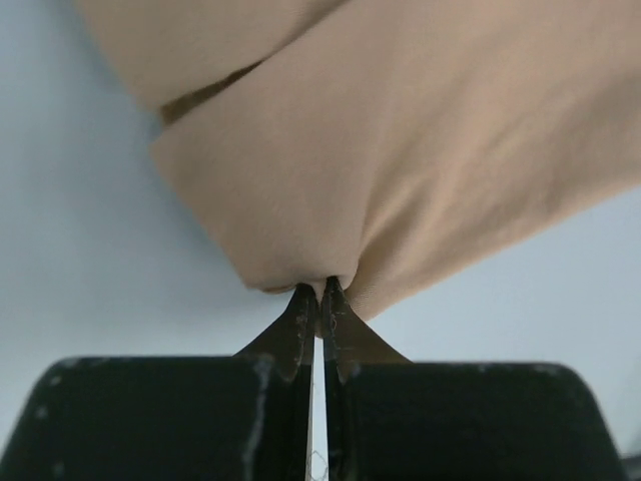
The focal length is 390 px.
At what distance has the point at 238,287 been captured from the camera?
0.140 m

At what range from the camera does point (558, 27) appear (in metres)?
0.141

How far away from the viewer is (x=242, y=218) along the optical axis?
12.8cm

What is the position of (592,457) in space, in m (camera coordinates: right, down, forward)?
(0.021, 0.017, 0.029)

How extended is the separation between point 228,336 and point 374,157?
84 millimetres

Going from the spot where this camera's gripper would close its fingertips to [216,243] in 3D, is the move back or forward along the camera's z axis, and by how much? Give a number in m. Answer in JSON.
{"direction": "back", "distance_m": 0.022}

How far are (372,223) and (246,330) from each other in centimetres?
6.2

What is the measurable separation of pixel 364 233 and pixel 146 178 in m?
0.075

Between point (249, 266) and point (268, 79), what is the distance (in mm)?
60

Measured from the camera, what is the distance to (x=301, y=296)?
0.124 m

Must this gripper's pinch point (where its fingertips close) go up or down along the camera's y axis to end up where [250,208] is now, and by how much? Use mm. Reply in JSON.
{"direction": "up", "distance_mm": 27}

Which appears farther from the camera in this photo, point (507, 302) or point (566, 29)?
point (507, 302)

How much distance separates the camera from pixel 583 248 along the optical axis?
198mm

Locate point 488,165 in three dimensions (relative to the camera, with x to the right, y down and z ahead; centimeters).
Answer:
(6.6, -2.8, 15.4)

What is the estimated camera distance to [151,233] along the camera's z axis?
0.394ft

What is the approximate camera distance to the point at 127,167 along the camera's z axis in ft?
0.362

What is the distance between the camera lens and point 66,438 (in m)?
0.031

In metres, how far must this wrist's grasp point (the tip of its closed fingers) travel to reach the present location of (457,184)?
0.066

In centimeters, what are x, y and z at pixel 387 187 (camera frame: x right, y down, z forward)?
(2.3, -1.8, 14.1)

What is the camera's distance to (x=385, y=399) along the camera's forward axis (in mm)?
32

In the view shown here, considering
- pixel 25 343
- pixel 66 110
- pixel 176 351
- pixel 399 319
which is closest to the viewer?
pixel 66 110

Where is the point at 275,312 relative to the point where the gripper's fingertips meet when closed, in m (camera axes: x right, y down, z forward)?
(-0.016, 0.011, 0.001)

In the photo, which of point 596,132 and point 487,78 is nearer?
point 487,78

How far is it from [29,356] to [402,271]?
0.428 feet

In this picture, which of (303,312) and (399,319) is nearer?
(303,312)

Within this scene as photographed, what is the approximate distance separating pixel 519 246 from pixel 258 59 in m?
0.140

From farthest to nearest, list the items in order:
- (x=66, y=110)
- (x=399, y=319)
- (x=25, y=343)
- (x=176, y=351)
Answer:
(x=399, y=319), (x=176, y=351), (x=25, y=343), (x=66, y=110)
